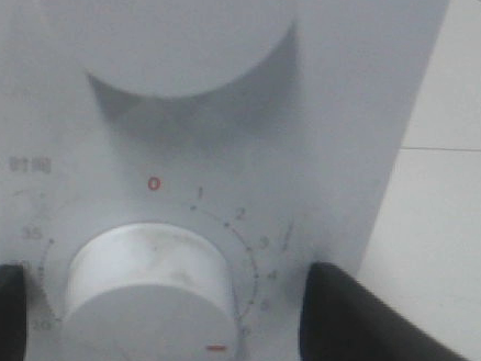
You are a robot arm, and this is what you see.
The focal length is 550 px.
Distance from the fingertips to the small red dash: 1.5 centimetres.
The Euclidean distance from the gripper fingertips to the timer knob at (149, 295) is 1.6 centimetres.
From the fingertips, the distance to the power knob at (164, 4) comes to 6.8 centimetres.
